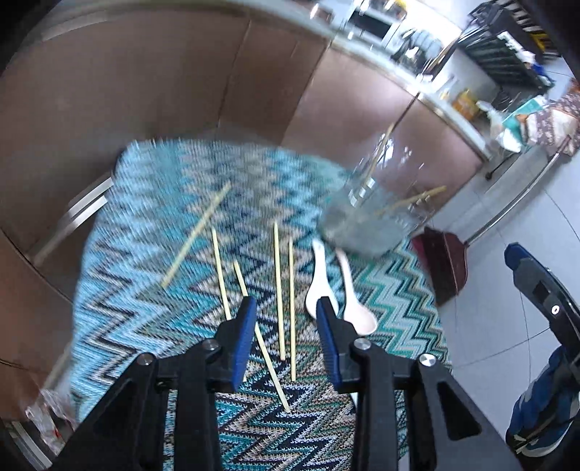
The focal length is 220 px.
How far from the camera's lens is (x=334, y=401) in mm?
219

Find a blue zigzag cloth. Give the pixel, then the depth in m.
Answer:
(181, 225), 0.276 m

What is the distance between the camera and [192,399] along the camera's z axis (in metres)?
0.048

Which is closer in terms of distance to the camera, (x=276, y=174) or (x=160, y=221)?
(x=160, y=221)

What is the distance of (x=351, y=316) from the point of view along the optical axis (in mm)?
279

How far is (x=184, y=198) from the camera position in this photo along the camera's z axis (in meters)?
0.299

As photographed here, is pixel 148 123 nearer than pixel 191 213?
No

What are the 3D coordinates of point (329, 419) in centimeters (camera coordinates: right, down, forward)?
(5.1, 21.2, 20.3)

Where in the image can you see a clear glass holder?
(381, 203)

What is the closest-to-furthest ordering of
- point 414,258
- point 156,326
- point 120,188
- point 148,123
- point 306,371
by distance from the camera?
point 156,326, point 306,371, point 120,188, point 148,123, point 414,258

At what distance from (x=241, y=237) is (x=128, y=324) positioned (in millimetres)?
187

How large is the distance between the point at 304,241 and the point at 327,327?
0.830 feet

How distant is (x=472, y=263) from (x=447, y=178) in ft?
1.405

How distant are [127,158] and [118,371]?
0.332 m

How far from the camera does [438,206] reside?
967 millimetres

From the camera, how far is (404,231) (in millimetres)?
316

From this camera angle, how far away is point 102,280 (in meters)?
0.194

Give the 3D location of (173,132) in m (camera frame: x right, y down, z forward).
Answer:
(-0.251, -0.248, 0.401)

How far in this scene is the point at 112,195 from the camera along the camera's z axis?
0.830 ft

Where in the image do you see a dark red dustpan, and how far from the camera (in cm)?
(444, 268), 69.6 cm
